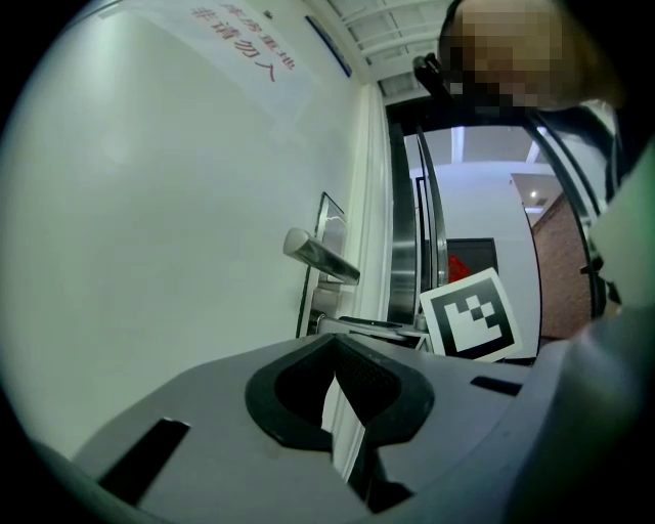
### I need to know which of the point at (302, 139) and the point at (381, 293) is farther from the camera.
The point at (381, 293)

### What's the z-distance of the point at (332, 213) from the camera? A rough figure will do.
24 centimetres

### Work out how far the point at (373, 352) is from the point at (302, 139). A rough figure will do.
26 centimetres

